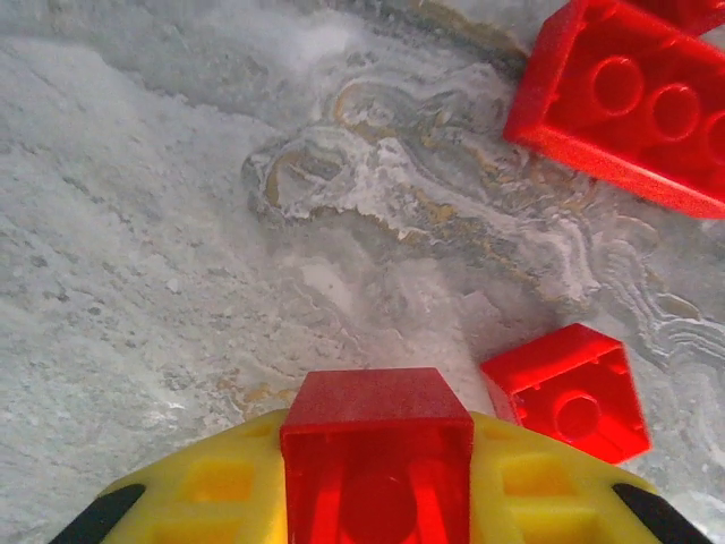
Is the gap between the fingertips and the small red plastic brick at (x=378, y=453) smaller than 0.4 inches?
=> nope
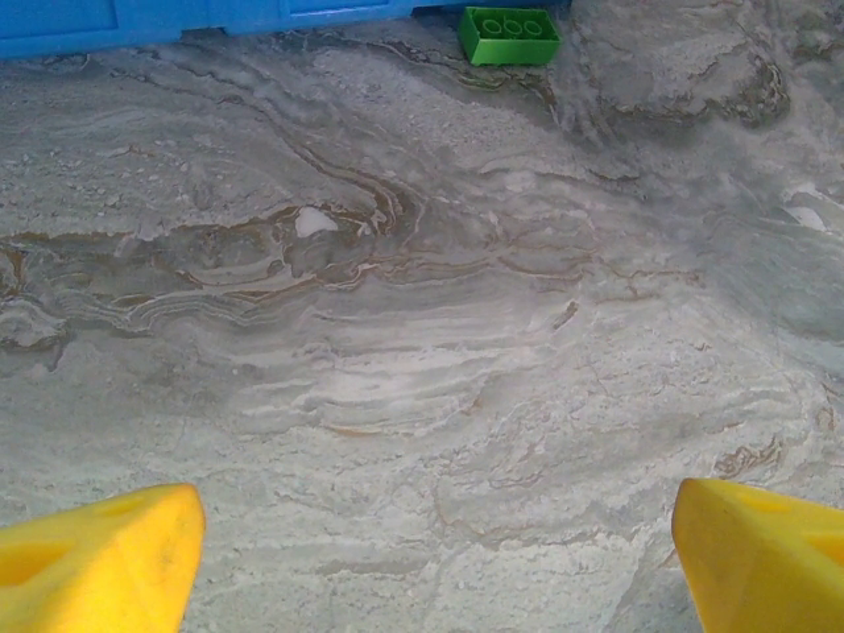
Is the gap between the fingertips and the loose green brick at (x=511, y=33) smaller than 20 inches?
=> yep
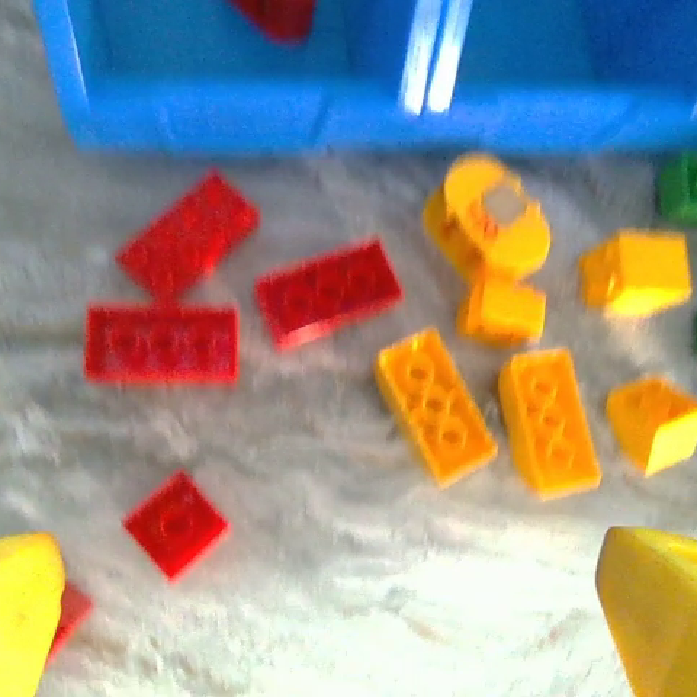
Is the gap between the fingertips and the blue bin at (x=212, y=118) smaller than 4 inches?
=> nope
